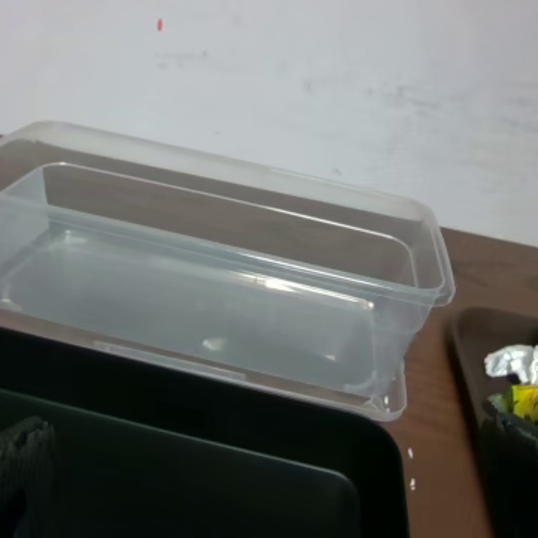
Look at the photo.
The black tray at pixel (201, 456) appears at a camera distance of 0.277 metres.
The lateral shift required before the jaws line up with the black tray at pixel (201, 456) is 0.037 metres to the left.
